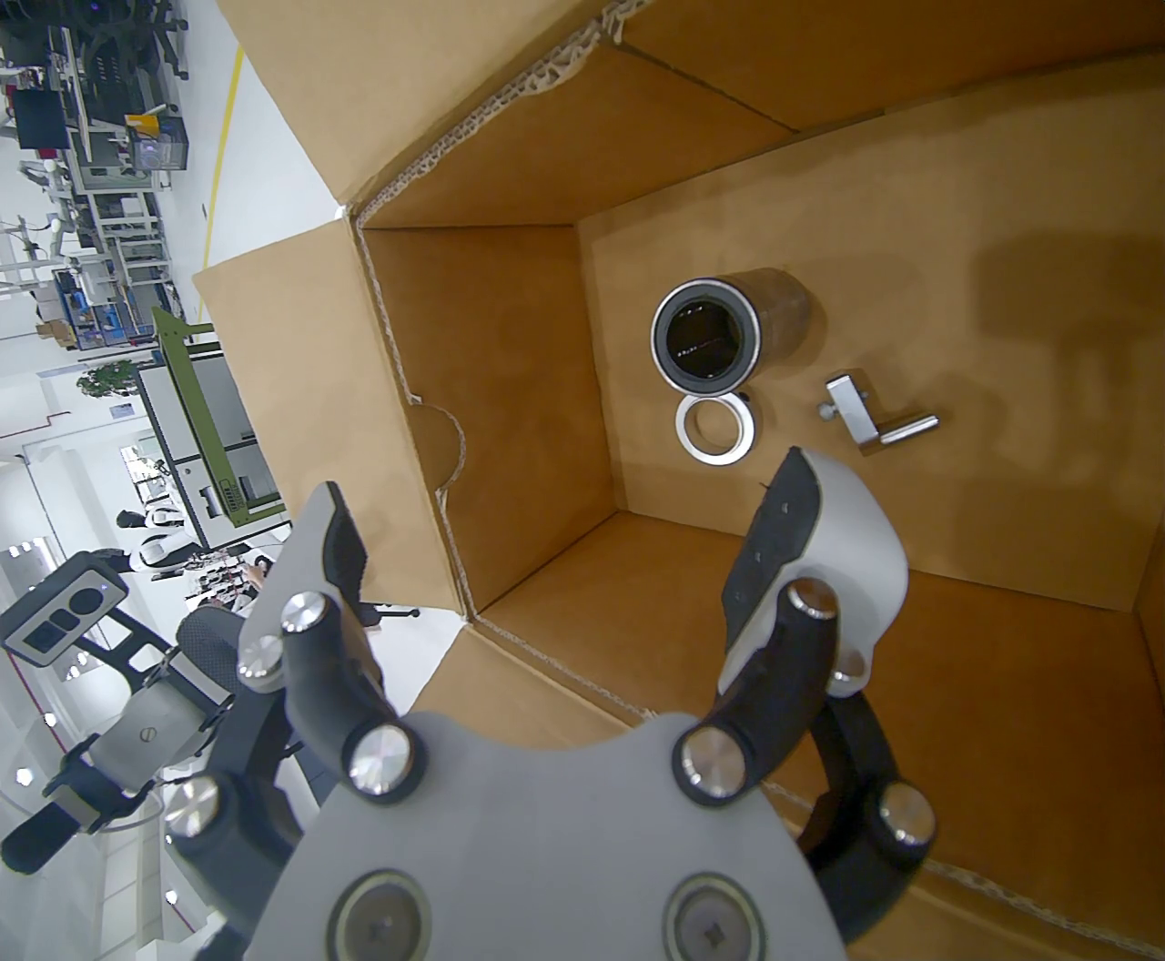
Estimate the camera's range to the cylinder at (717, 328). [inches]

7.8 inches

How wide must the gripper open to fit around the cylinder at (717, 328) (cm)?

4.5 centimetres

